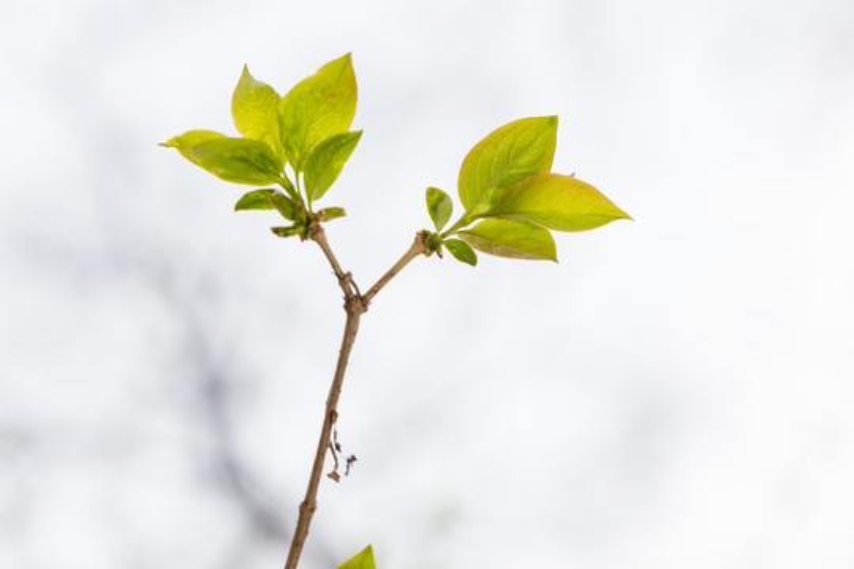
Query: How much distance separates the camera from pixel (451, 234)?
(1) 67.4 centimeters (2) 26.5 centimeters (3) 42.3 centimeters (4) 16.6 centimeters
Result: 2
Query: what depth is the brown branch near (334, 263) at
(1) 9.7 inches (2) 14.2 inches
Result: 1
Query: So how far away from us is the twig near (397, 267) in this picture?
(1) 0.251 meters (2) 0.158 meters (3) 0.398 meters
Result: 1
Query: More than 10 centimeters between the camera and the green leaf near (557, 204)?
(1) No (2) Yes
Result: 2
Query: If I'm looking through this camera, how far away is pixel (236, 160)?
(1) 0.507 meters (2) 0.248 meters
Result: 2
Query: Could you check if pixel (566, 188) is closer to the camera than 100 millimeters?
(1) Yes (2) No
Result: 2
